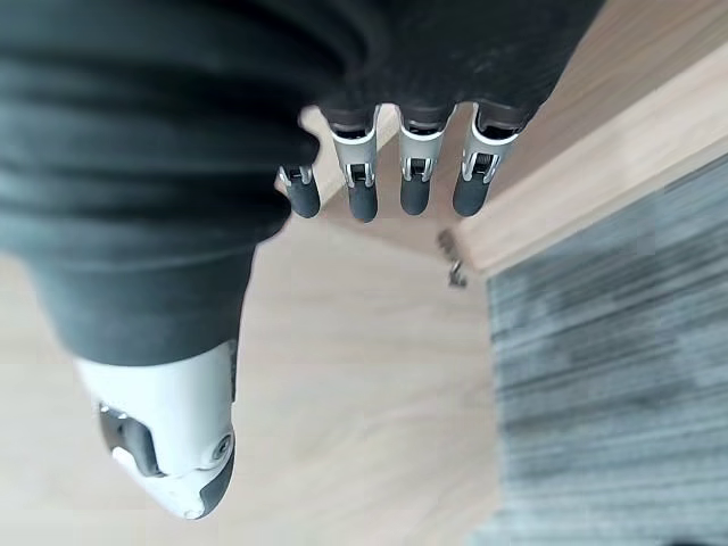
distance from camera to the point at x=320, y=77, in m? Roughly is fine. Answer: I'd estimate 0.06 m.
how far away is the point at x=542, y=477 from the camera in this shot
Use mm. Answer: 607 mm or so.
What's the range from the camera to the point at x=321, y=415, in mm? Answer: Roughly 381 mm from the viewpoint.
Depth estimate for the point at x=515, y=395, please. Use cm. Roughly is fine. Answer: That's 65 cm.
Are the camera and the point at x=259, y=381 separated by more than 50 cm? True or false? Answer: false
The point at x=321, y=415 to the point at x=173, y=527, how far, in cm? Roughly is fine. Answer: Estimated: 16 cm.
